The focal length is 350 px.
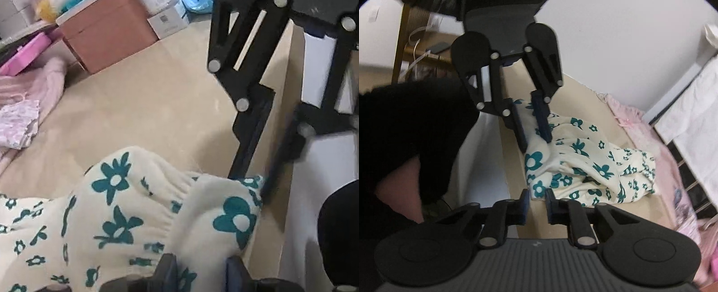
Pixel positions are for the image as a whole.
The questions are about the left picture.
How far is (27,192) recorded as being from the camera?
17.32 inches

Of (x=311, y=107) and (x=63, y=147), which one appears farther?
(x=63, y=147)

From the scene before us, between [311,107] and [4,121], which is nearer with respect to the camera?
[311,107]

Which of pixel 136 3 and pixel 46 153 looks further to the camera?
pixel 136 3

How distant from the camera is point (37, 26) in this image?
2.648 feet

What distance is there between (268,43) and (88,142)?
31.6cm

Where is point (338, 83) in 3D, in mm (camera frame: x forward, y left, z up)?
(158, -77, 32)

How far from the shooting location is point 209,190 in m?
0.173

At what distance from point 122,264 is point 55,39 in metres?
0.774

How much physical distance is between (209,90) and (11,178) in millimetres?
361

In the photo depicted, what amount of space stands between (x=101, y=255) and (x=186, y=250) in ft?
0.161

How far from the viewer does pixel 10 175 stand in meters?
0.545

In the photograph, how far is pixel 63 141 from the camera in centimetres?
51.3

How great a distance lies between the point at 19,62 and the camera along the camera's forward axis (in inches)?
30.37

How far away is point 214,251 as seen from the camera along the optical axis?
0.153 meters

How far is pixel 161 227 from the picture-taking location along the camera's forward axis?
175 mm

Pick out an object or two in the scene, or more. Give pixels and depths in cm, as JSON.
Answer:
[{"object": "beige desk", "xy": [155, 96], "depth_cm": 44.7}, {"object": "pink box", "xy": [107, 25], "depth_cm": 65.9}]

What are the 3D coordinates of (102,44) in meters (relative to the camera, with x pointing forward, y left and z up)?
(0.693, 0.159, 0.209)
